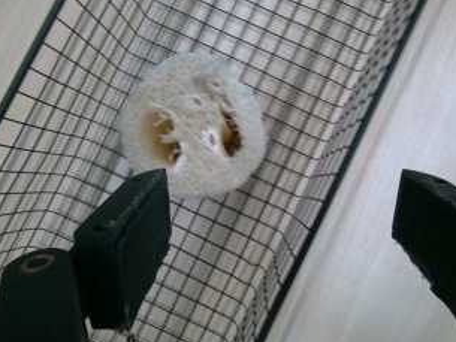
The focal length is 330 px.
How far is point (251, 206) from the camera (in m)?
0.213
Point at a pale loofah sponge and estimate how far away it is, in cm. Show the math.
Position in the image: (193, 129)
Edge pixels: (145, 77), (240, 184)
Apparent size = √((240 - 145)² + (184 - 77)²) = 143 px
Actual size ≈ 5.9 cm
Depth = focal length × actual size / apparent size = 330 × 5.9 / 143 = 13.6 cm
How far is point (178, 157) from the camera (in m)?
0.141
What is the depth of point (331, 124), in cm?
21.5
